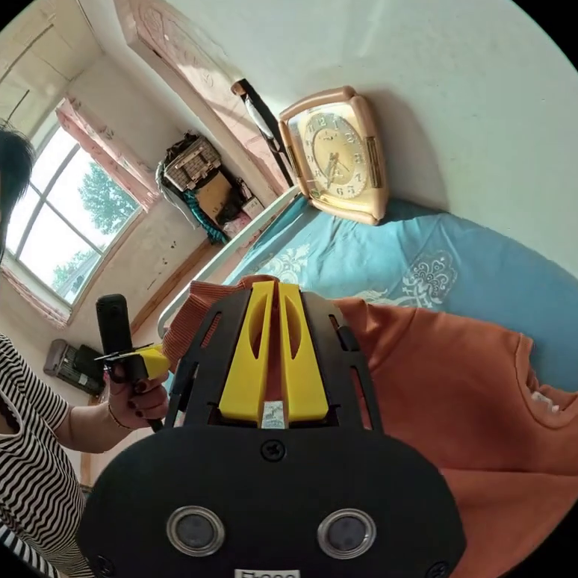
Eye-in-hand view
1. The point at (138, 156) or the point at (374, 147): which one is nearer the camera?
The point at (374, 147).
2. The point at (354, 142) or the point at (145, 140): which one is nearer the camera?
The point at (354, 142).
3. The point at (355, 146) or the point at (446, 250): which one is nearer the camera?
The point at (446, 250).
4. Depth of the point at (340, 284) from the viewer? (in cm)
60.3 cm.
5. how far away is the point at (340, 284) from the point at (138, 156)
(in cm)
349.9 cm.
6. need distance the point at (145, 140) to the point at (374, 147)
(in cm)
341.2 cm.
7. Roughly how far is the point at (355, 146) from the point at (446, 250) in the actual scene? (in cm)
39.1 cm.
